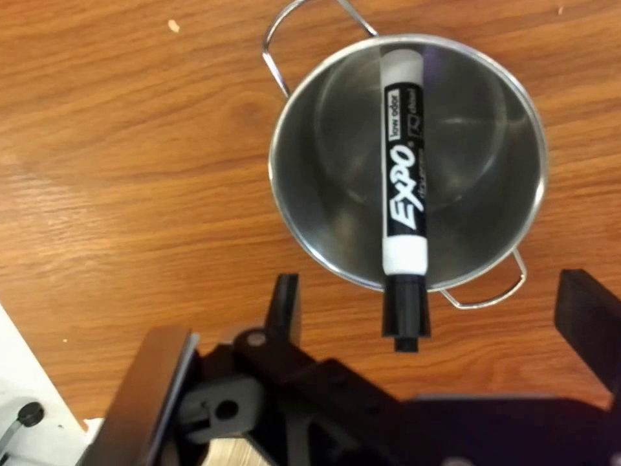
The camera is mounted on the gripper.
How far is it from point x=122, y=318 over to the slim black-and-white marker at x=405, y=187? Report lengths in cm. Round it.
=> About 24 cm
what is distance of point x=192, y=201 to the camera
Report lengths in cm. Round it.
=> About 28 cm
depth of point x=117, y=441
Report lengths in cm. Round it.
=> About 9 cm
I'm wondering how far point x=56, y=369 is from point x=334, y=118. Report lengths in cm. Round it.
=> About 29 cm
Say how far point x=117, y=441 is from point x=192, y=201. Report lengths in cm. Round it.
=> About 20 cm
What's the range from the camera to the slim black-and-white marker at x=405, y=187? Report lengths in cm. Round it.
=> About 17 cm
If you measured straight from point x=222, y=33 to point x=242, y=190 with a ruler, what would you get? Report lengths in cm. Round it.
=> About 8 cm
